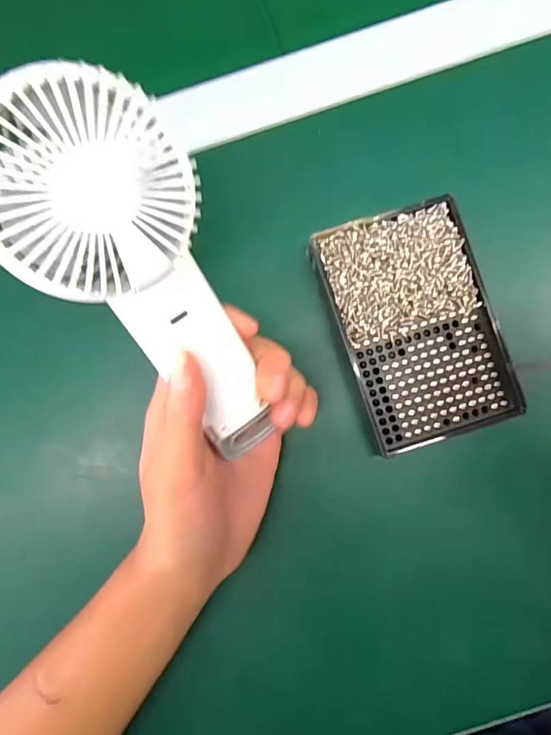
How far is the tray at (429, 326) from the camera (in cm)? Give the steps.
Edges: (378, 215), (454, 437)
Actual span ≈ 14.0 cm
Span in pixels = √((454 - 378)² + (437 - 215)²) = 235 px
Focal length ≈ 460 px
Depth = focal length × actual span / span in pixels = 460 × 14.0 / 235 = 27.4 cm
